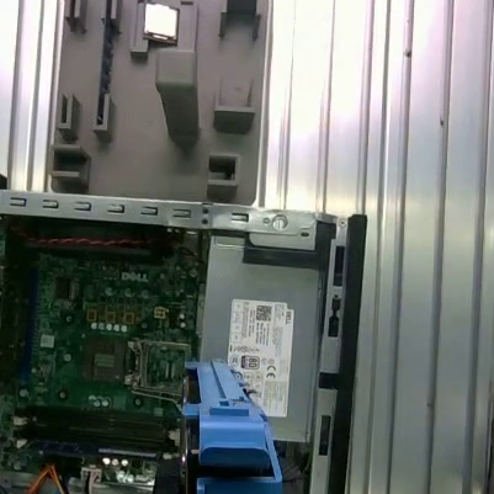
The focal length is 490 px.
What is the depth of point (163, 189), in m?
0.491
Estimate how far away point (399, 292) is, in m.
0.490
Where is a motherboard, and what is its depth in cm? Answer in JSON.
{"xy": [75, 319], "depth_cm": 47.9}
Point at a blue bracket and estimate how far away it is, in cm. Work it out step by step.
Location: (239, 482)
Opposite edges: (199, 475), (278, 469)
Apparent size = √((278 − 199)² + (475 − 469)²) = 79 px
Real size ≈ 2.0 cm
Distance from the camera = focal length × real size ÷ apparent size = 490 × 2.0 ÷ 79 = 12.4 cm
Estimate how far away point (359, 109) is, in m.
0.495
